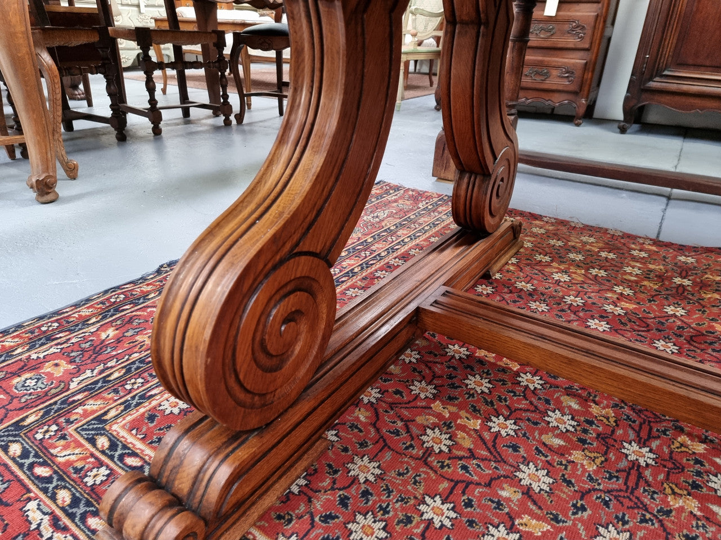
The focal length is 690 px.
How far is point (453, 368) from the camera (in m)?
1.329
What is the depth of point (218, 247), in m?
1.040
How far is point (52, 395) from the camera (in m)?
1.263
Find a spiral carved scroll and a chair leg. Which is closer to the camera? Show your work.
Spiral carved scroll: pixel (485, 193), depth ≈ 151.1 cm
Chair leg: pixel (113, 86), depth ≈ 257.1 cm
Depths: 151.1 < 257.1
Closer: spiral carved scroll
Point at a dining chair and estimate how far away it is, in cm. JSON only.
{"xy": [260, 43], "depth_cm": 286.9}
